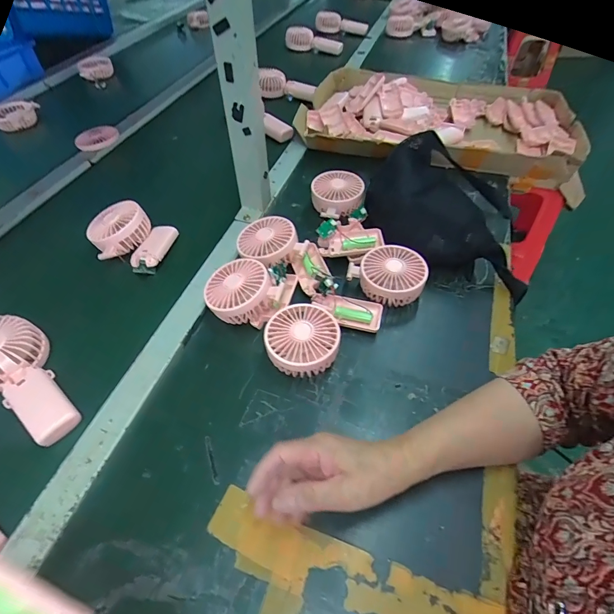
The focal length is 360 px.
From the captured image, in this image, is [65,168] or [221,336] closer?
[221,336]

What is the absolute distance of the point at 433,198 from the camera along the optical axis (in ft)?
1.78

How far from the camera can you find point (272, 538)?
33.0cm

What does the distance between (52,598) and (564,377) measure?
1.408 feet

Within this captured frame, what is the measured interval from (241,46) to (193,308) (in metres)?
0.34

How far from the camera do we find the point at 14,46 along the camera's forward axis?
931mm

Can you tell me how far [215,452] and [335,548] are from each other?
0.492 feet

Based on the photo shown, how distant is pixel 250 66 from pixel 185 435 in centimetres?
45.6

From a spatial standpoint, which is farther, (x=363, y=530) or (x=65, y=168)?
(x=65, y=168)

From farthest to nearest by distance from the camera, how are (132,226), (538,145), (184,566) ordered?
(538,145)
(132,226)
(184,566)

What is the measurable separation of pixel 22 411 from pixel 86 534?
15.3 centimetres

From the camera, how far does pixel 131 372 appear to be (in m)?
0.44

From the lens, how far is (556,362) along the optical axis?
0.36 meters

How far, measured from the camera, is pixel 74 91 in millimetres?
1027

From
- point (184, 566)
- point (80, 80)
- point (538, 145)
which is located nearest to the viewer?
point (184, 566)

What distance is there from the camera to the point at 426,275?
476 mm

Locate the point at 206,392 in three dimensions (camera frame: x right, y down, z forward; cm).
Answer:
(-12.0, 10.1, 42.8)

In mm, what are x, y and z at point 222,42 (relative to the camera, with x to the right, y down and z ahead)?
(-101, -316, 432)

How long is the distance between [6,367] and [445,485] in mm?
491

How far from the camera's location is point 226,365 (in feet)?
1.46

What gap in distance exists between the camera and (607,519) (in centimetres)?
22.9

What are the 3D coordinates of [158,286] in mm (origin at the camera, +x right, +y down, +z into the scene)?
(-231, -32, 561)
